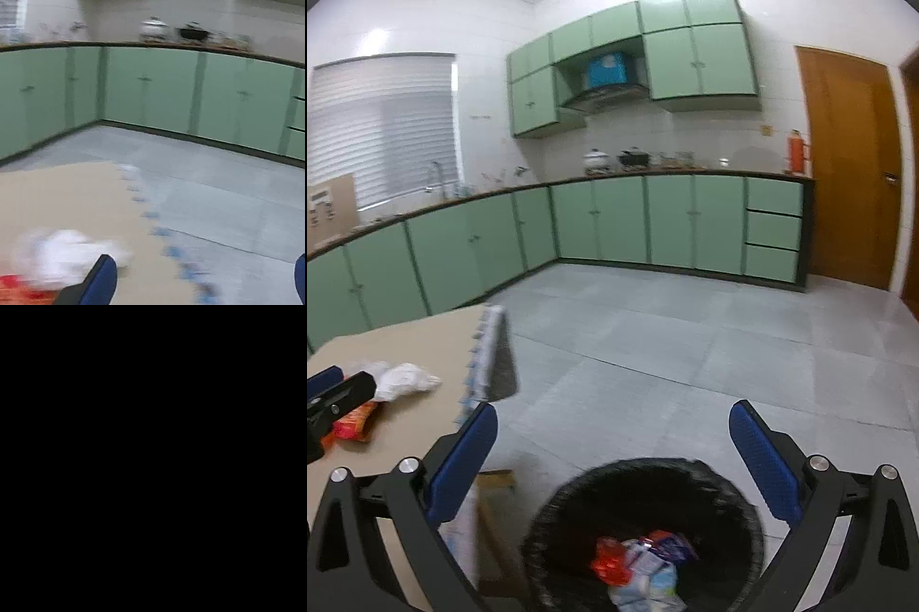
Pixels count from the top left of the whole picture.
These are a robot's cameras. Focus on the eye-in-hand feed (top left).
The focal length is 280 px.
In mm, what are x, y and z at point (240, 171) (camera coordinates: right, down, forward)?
(581, 119, 1780)

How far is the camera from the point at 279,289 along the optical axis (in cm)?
80.6

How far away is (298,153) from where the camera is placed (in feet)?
6.192

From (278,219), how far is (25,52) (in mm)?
1864

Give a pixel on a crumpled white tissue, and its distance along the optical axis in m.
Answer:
[63, 257], 0.217 m

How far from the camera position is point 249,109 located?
198.5 cm

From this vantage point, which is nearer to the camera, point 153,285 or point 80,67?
point 153,285

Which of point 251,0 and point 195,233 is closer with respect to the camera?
point 195,233

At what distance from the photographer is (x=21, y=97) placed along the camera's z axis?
5.794 ft

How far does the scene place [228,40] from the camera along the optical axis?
2066 mm

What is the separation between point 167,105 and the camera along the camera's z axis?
2297mm

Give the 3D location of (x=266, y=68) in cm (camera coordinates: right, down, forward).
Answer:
(79.2, -63.3, 183.6)

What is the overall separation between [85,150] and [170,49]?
40.25 inches

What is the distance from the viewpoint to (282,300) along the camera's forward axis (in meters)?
0.754

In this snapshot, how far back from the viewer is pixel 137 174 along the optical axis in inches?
65.31

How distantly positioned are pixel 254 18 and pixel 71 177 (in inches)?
96.57

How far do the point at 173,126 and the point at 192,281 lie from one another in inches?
83.56

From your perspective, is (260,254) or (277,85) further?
(277,85)

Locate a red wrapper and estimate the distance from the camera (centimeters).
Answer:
(2, 299), 17.5 centimeters
